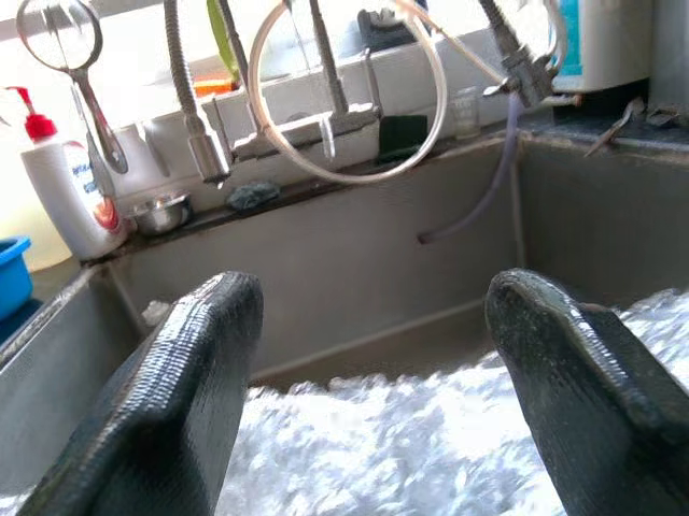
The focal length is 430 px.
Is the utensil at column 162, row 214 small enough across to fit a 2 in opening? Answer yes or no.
no
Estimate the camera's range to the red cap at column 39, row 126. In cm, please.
about 45.9 cm
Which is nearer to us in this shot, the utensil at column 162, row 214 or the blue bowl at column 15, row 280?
the blue bowl
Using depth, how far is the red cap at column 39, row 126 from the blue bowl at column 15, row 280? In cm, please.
about 18.2 cm
